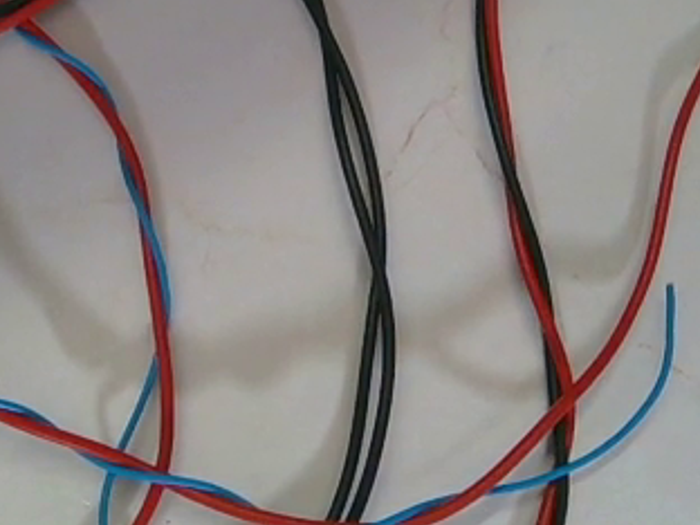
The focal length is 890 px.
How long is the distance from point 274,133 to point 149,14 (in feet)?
0.153

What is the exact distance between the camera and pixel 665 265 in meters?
0.239

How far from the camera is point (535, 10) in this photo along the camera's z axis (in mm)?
246

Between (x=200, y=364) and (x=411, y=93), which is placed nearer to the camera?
(x=200, y=364)

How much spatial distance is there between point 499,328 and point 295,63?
0.087 meters

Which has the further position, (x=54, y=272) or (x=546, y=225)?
(x=546, y=225)

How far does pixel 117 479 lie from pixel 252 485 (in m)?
0.032

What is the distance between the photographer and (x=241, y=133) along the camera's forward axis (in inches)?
8.94

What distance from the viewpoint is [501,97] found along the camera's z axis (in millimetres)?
236

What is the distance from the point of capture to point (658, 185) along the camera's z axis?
24.3cm

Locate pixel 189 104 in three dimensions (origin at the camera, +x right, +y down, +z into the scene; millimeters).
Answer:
(-42, -41, 226)

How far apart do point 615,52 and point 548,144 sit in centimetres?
3.5

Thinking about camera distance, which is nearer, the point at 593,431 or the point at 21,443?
the point at 21,443

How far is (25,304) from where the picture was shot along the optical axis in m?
0.212

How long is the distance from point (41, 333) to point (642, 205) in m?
0.159

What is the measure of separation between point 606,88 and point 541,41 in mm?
22

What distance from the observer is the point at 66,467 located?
0.680 feet

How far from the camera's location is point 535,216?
0.774 ft

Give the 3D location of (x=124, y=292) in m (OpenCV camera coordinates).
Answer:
(-0.056, 0.007, 0.216)

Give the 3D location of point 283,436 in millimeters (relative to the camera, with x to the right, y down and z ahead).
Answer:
(-16, 42, 217)

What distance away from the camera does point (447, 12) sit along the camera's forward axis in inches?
9.52
